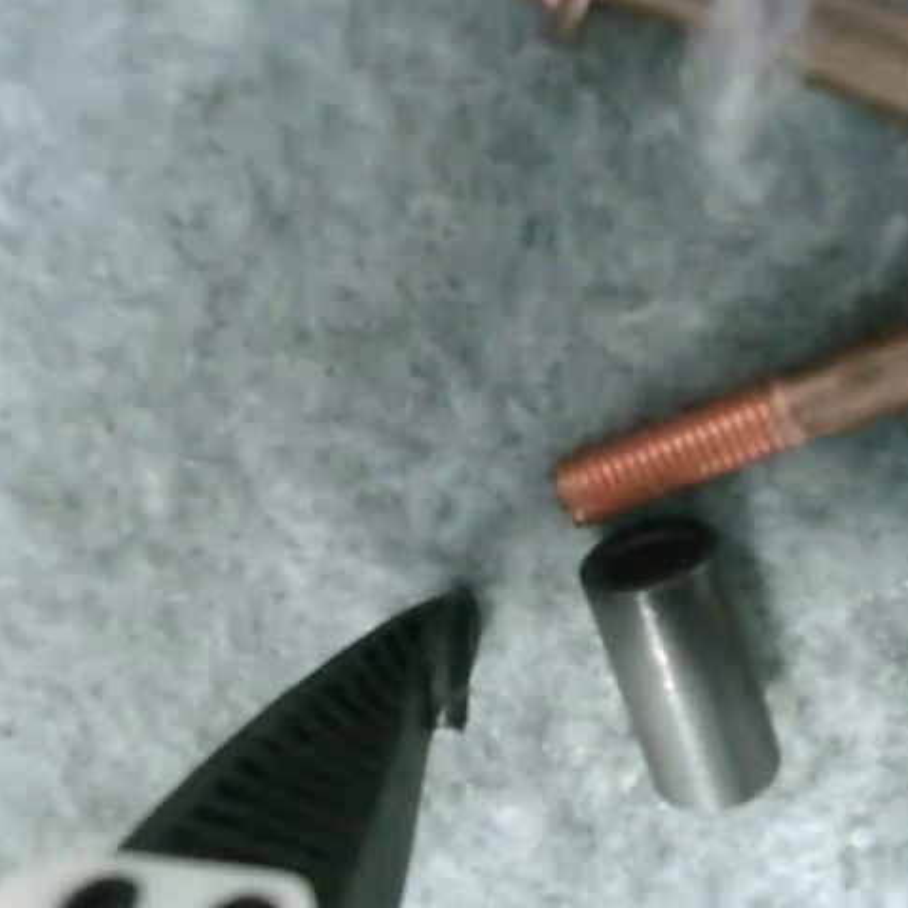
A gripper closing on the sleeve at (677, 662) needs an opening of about 0.018 m.
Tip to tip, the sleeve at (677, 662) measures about 0.041 m.
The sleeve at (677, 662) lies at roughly 0.111 m from the camera.
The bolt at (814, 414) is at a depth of 0.105 m.
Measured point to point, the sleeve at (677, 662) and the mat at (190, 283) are 0.079 m apart.
